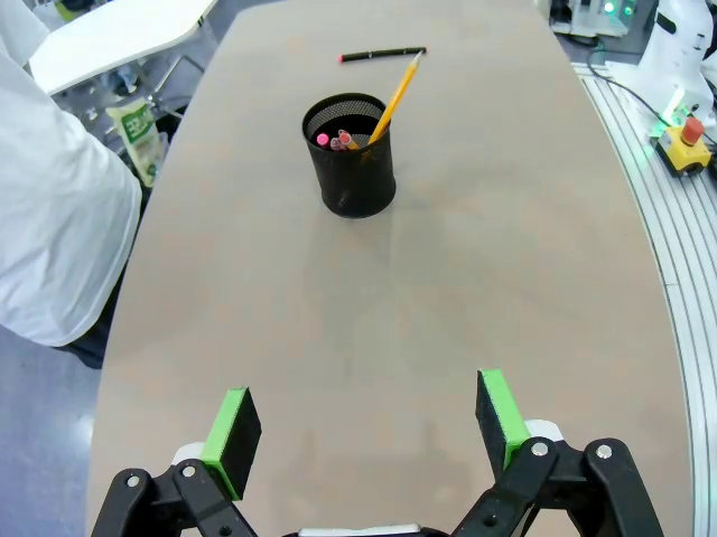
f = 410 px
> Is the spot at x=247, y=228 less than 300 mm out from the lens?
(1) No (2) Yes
1
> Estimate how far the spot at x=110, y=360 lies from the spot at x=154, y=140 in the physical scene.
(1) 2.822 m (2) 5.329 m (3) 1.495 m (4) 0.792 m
3
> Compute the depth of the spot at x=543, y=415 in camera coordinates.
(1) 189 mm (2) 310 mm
2
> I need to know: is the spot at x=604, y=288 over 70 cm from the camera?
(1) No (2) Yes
1
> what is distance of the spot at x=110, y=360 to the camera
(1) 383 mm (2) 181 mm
1
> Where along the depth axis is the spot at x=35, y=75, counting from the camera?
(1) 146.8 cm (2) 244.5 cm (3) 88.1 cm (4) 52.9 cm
3
